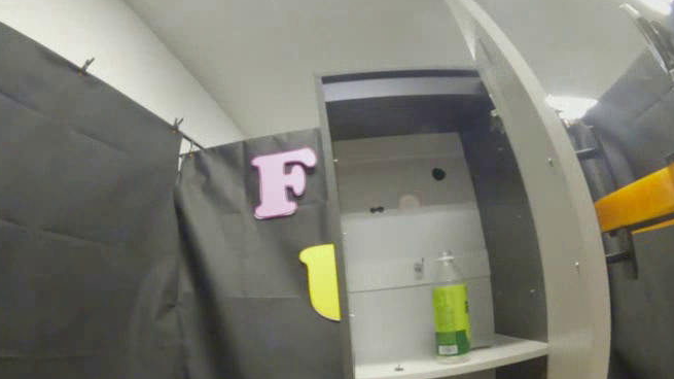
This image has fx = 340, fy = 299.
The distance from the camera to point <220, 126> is 261.0 cm.
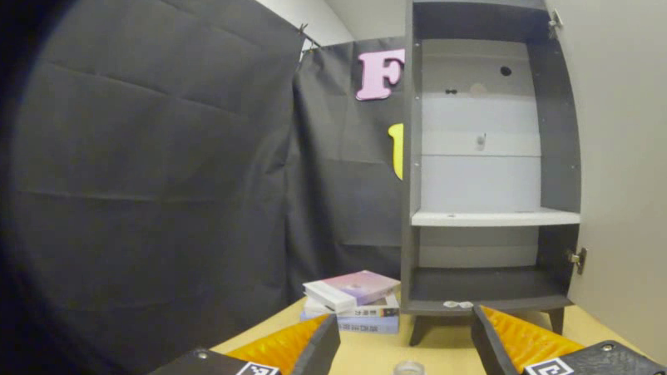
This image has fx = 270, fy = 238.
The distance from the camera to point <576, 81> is 31.0 cm.
